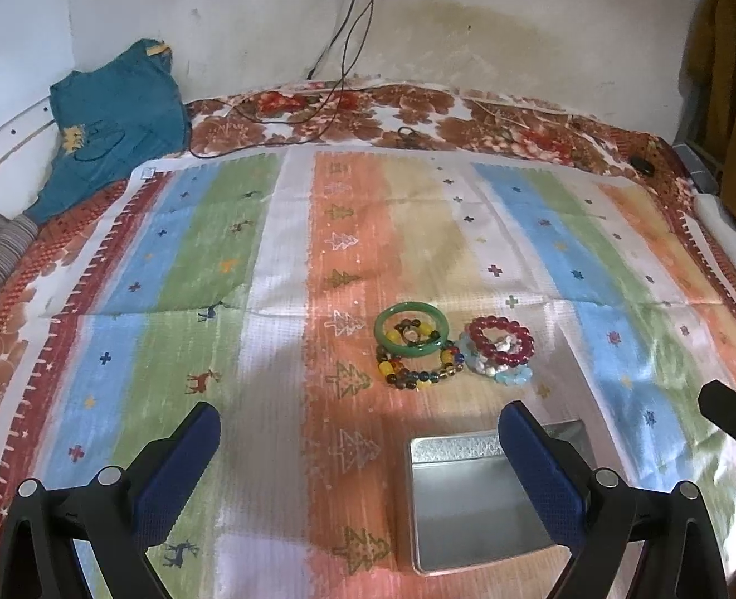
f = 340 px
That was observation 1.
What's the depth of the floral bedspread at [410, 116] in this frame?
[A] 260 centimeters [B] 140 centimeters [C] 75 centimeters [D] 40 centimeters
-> C
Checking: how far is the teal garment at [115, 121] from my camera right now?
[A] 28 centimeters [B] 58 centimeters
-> B
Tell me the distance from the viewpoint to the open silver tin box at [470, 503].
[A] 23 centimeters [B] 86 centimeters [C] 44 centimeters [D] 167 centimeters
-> A
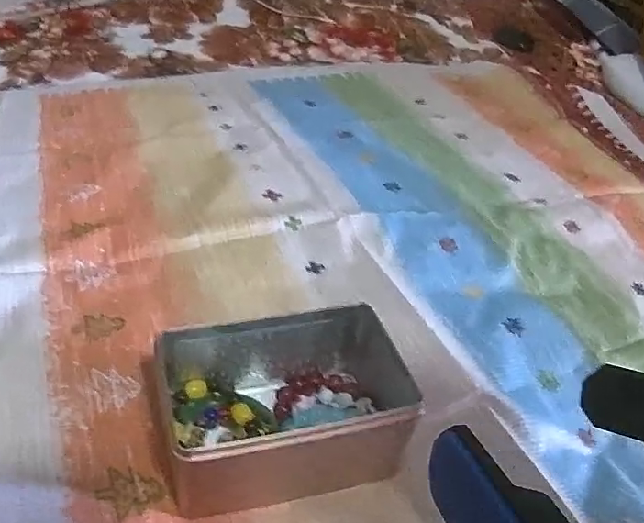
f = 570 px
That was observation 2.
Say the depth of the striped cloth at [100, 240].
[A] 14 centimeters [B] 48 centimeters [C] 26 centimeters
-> B
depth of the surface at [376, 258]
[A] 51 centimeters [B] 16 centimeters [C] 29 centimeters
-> A
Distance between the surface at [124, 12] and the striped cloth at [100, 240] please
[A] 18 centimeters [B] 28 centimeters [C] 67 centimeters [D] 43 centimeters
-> C
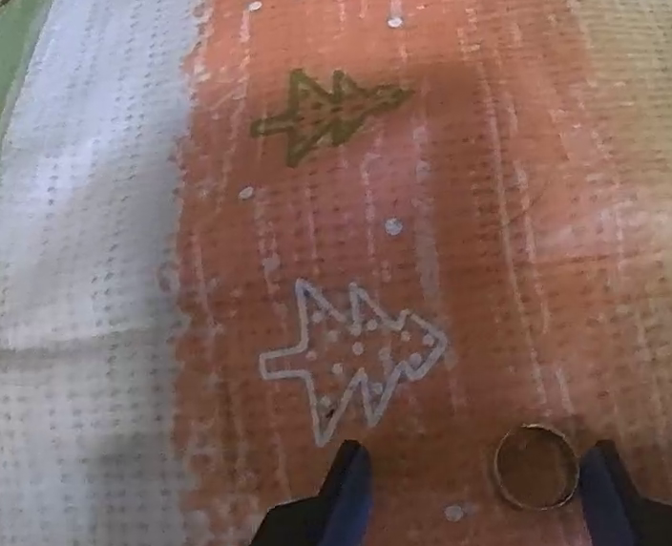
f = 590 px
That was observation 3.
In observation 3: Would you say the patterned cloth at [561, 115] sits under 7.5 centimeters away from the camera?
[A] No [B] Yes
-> A
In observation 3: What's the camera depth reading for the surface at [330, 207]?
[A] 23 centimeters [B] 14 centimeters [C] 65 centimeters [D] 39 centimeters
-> B
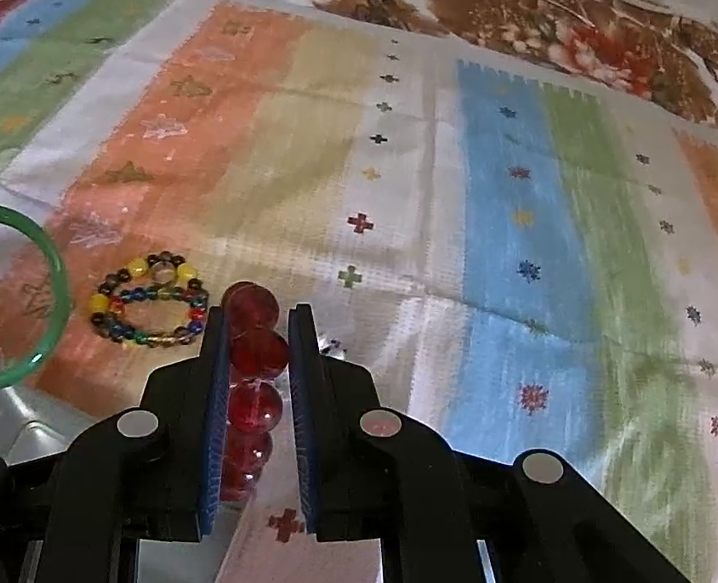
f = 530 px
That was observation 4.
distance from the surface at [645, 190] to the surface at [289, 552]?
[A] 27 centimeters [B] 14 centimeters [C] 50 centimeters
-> C
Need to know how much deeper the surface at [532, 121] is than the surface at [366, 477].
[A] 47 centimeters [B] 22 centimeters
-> A
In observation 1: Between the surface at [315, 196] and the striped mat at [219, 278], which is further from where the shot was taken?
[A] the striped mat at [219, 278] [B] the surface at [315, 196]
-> B
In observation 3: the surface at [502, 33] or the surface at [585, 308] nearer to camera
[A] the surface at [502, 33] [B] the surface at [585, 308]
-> B
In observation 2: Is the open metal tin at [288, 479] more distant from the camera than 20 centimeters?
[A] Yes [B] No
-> A
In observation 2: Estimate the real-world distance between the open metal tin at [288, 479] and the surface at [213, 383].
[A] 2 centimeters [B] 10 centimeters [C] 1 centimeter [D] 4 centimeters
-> B
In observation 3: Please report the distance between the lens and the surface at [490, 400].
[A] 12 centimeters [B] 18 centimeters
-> A
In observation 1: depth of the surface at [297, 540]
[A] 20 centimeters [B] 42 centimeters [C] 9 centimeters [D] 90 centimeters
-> A
